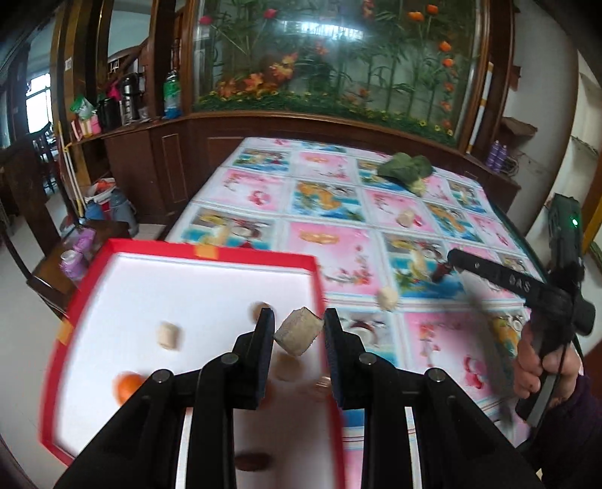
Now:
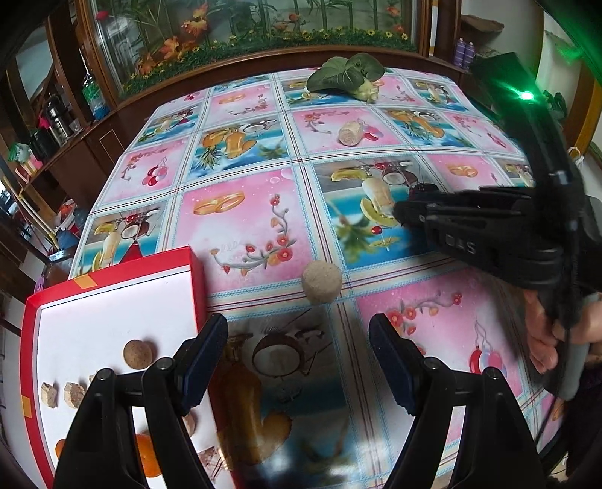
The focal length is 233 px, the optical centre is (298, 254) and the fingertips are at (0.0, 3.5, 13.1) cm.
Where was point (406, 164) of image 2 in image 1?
[436, 246]
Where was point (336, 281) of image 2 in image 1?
[398, 299]
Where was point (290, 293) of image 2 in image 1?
[369, 302]
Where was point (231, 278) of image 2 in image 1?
[332, 285]
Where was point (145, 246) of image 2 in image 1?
[257, 247]
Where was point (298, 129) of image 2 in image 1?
[370, 204]
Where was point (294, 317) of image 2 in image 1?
[370, 315]
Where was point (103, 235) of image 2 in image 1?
[210, 223]
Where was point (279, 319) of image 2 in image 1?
[362, 314]
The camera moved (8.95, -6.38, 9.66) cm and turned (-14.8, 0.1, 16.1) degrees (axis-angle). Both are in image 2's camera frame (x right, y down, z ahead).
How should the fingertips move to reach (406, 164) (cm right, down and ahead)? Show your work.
Match in image 1: (436, 246)
Lens distortion: too large to triangulate
Estimated depth ≈ 22.9 cm
Right of the camera ≈ 12.2 cm
Down from the camera ≈ -10.1 cm
Offset = (right, down, depth) − fingertips = (12.2, -10.1, 22.9) − (0.0, 3.5, 13.1) = (12.2, -13.6, 9.8) cm
Would closing now pinch that exact spot? no
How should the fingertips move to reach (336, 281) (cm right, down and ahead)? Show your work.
Match in image 1: (398, 299)
Lens distortion: small
Without the rotation = (398, 299) rotated by (14.8, -0.1, -16.1) degrees = (398, 210)
Parallax in y = 210 − 281 = -71 px
Pixels from centre = 210 − 254 = -44 px
Depth = (focal length × move down − pixels from centre × move ahead) / parallax = (233 × (-6.38) − (-44) × 9.66) / (-71) = (-1486.54 − (-425.04)) / (-71) = -1061.5 / (-71) = 15.0 cm
Right of the camera = (x − centre x) × depth / focal length = (336 − 298) × 15.0 / 233 = 2.4 cm
Down from the camera = (y − centre y) × depth / focal length = (281 − 254) × 15.0 / 233 = 1.7 cm
Offset = (right, down, depth) − fingertips = (2.4, 1.7, 15.0) − (0.0, 3.5, 13.1) = (2.4, -1.8, 1.9) cm
Would closing now pinch that exact spot? no
